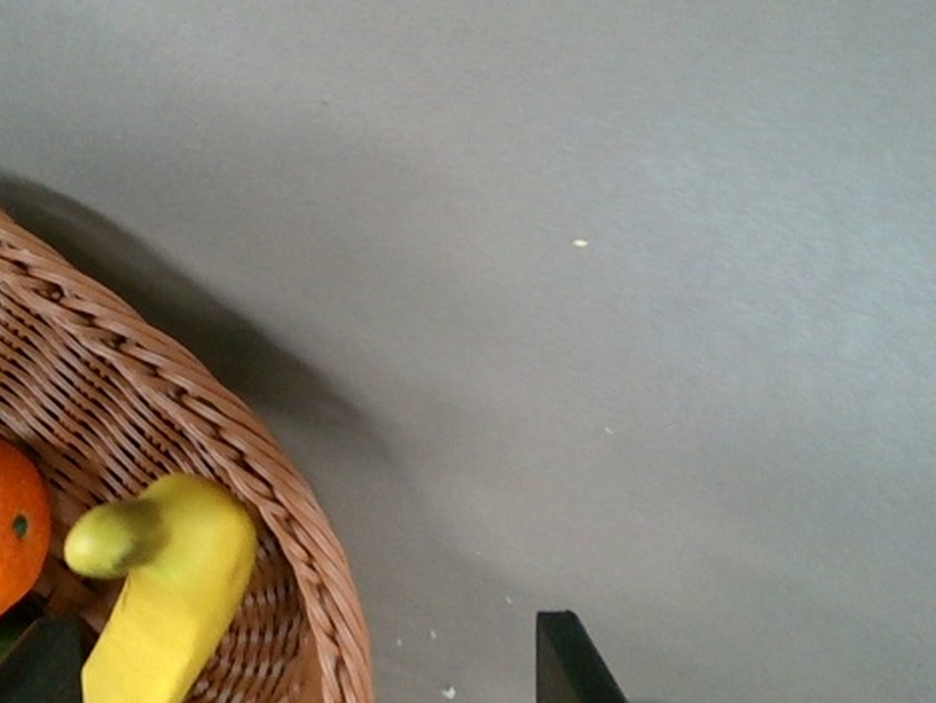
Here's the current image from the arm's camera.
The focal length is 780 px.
how far left-right is the long yellow banana relative to the hand
Tell me briefly.
=> Roughly 37 mm left for the long yellow banana.
Along the approach axis only, how far from the fingertips to the long yellow banana? Tell me briefly.
=> The long yellow banana: 48 mm.
